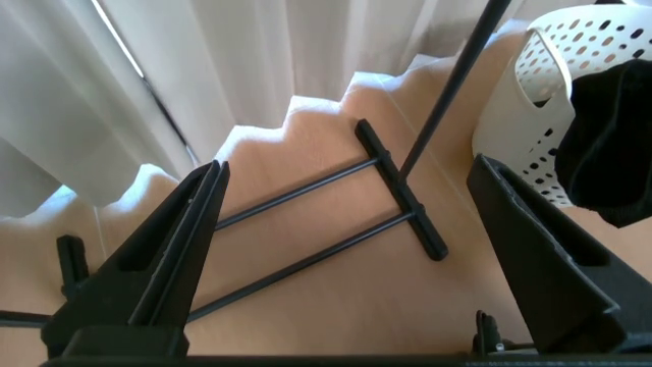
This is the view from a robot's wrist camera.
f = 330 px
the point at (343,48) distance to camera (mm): 762
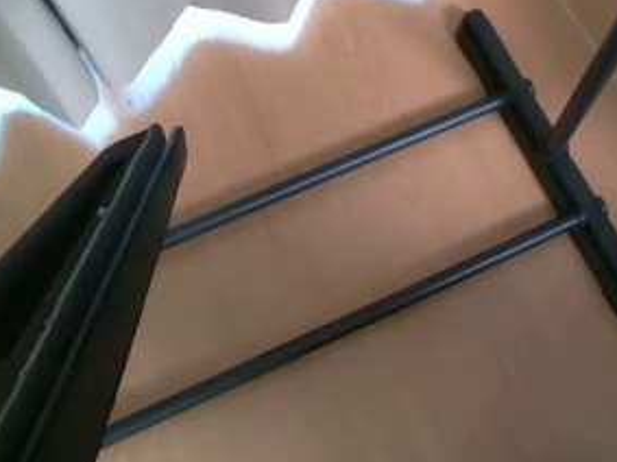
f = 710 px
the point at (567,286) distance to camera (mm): 765
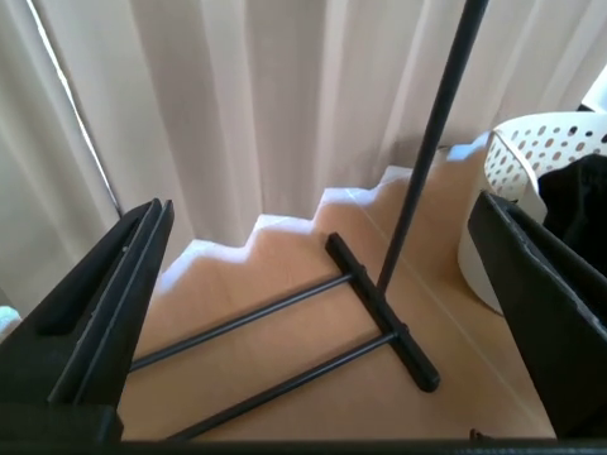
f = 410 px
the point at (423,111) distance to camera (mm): 1058
